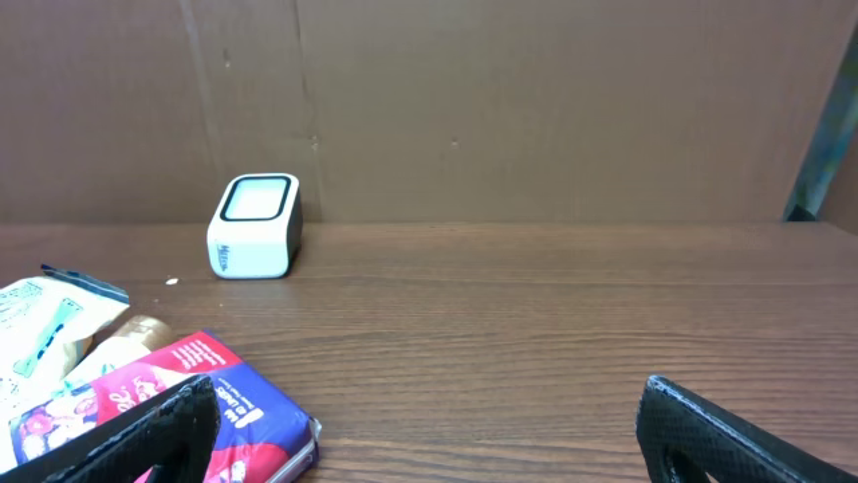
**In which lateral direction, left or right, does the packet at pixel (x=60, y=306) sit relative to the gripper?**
Left

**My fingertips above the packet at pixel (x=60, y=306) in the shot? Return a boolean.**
False

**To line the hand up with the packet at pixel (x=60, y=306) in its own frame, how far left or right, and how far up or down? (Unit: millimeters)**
Left by 299 millimetres, down by 125 millimetres

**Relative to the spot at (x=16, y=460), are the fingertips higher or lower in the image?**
Higher

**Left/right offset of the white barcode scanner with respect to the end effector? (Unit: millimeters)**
Left by 194 millimetres

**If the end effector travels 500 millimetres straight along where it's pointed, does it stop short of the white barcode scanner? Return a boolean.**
False

